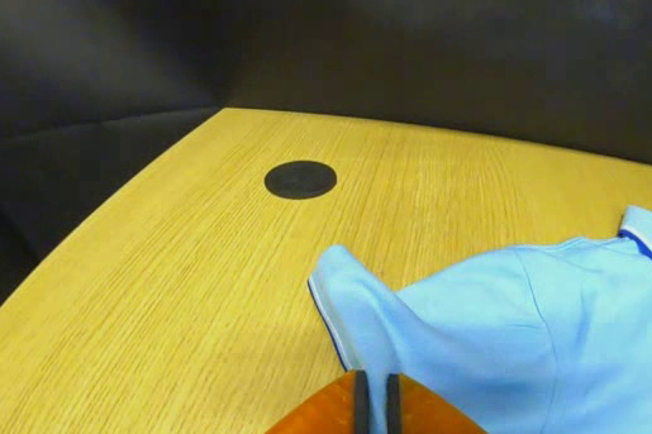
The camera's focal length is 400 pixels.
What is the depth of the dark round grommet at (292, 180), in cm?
27.6
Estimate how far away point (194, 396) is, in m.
0.135
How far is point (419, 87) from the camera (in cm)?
32.5
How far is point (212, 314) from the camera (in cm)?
17.0
